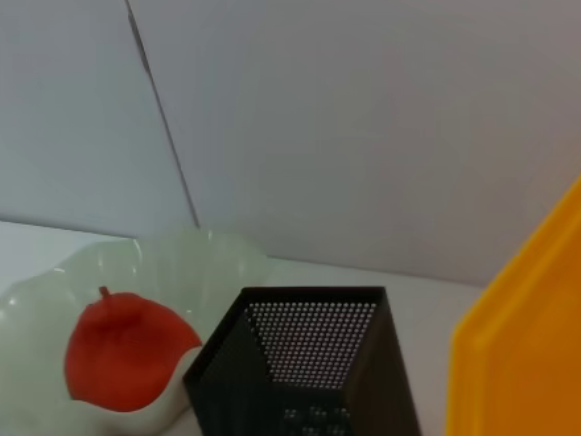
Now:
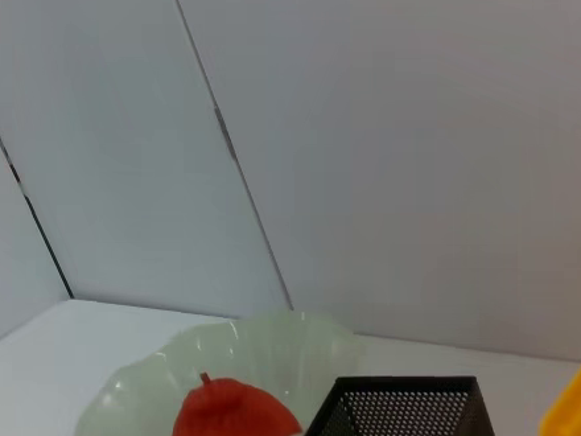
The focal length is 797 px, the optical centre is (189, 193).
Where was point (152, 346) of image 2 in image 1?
[51, 265]
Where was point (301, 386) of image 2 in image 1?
[205, 304]
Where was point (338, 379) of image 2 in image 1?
[244, 290]
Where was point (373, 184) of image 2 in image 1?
[289, 99]
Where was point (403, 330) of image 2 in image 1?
[309, 253]
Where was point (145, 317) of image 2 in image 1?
[46, 237]
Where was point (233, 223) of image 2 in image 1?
[142, 139]
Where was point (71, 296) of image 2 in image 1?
out of view
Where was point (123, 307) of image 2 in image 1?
[22, 226]
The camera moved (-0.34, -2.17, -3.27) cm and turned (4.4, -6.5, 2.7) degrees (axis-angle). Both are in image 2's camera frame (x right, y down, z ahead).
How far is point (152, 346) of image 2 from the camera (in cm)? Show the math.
Match in image 1: (51, 265)
Lens distortion: small
With the camera's turn undone = (51, 265) rotated by (-4.4, 6.5, -2.7) degrees = (147, 330)
Parallax in y = 330 - 346 = -16 px
Pixels from centre = 330 - 193 = 137 px
Depth = (focal length * move down - pixels from centre * move ahead) / parallax = (797 * (-2.17) - 137 * (-3.27)) / (-16) = (-1729.49 - (-447.99)) / (-16) = -1281.5 / (-16) = 80.1 cm
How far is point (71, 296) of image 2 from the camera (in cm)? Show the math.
Match in image 1: out of view, so can't triangulate
Depth ~ 104.1 cm
